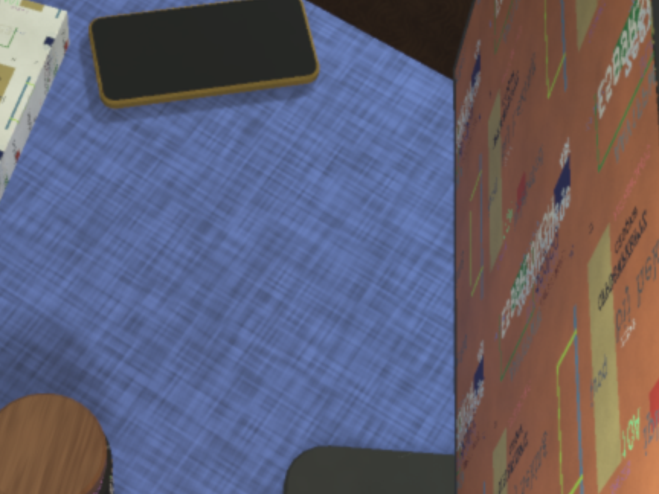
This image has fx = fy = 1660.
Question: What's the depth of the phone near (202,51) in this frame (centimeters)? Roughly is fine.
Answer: 110 centimeters

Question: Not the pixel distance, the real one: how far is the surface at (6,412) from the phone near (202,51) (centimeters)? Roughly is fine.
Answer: 34 centimeters

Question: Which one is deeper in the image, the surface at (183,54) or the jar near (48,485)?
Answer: The surface at (183,54)

